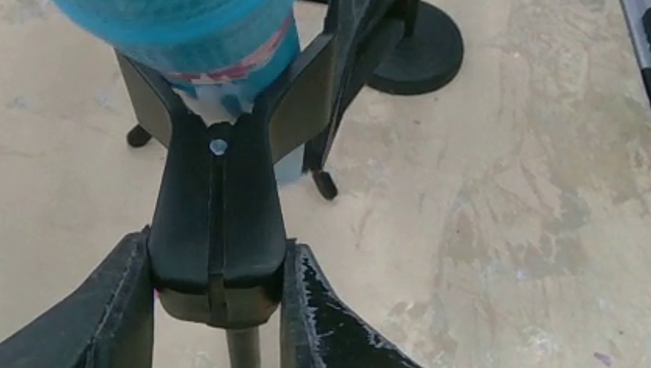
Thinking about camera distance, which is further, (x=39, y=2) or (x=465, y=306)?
(x=39, y=2)

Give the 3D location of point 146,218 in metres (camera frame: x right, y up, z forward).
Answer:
(-0.132, -0.025, 0.480)

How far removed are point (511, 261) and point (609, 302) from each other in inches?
2.64

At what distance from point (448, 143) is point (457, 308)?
13.9 centimetres

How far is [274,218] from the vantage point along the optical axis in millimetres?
133

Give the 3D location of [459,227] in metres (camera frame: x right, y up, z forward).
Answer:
(0.094, -0.031, 0.499)

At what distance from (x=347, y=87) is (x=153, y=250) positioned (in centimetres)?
9.9

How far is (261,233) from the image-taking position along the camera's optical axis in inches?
5.15

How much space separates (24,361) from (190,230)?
54 millimetres

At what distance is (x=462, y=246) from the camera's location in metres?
0.490

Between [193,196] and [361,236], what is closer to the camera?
[193,196]

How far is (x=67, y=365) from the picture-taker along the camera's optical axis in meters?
0.079

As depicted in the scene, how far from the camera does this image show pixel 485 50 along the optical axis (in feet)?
1.978

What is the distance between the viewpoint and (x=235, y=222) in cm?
13.2

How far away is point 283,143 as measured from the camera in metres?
0.158

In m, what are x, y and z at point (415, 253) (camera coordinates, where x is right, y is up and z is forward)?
(0.061, -0.049, 0.483)

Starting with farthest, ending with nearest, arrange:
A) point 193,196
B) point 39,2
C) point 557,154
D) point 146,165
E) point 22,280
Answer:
1. point 39,2
2. point 557,154
3. point 146,165
4. point 22,280
5. point 193,196

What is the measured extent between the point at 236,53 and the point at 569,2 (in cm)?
60.4

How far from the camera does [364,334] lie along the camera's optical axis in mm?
96

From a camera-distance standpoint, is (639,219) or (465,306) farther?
(639,219)

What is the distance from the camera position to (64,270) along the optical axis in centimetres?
45.1

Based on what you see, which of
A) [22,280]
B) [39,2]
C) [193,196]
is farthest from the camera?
[39,2]
